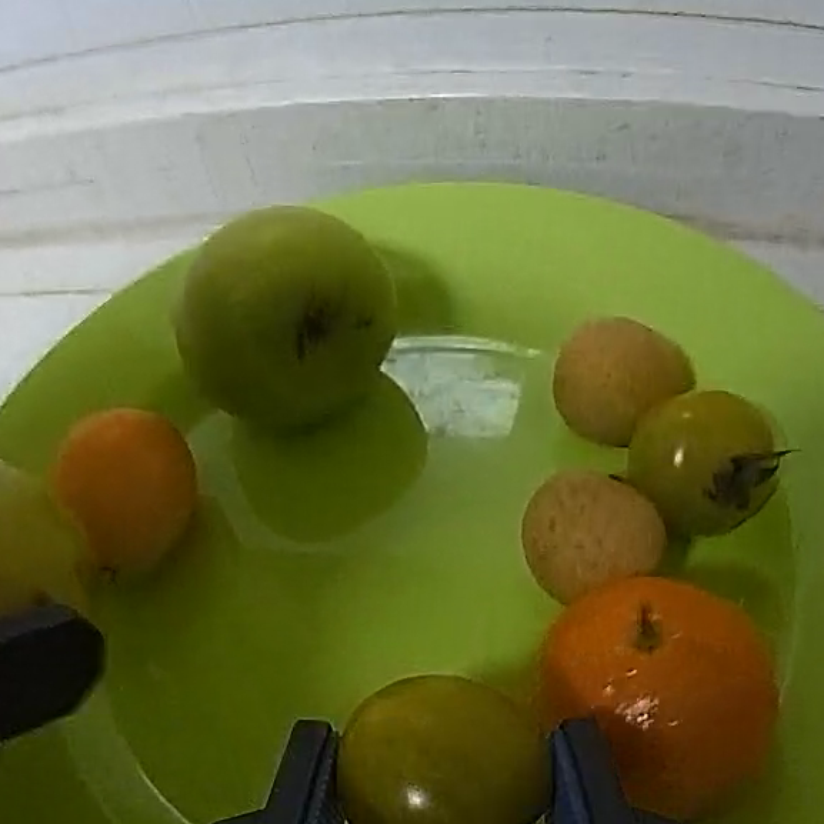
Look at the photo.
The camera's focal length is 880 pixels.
> In the photo, is the larger orange at x=649, y=657 further right or further left than the green plate at x=347, y=560?
A: left
B: right
B
> In this photo, with respect to the larger orange at x=649, y=657, does the small green fruit at x=284, y=309 appear left or right?
A: left
B: right
A
> Is the small green fruit at x=284, y=309 narrow enough to fit between the fingers when they open to 10cm?
A: Yes
B: No
A
> Judging by depth from the camera, is the larger orange at x=649, y=657 farther or closer than the green plate at x=347, y=560?
A: farther
B: closer
B
> To reach the green plate at x=347, y=560 in this image, which way should the small green fruit at x=284, y=309 go vertically?
A: up
B: down
B
> To reach the small green fruit at x=284, y=309 in this image, which way should the larger orange at x=649, y=657 go vertically?
A: up
B: down
A
